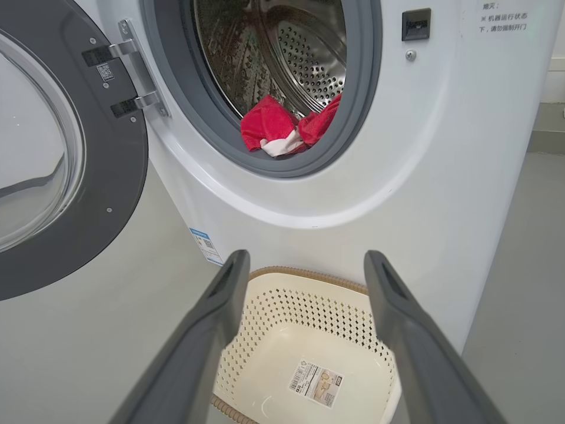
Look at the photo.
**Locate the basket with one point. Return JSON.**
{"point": [275, 329]}

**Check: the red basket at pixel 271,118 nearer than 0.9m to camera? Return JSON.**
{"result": null}

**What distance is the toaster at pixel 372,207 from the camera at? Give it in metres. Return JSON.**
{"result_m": null}

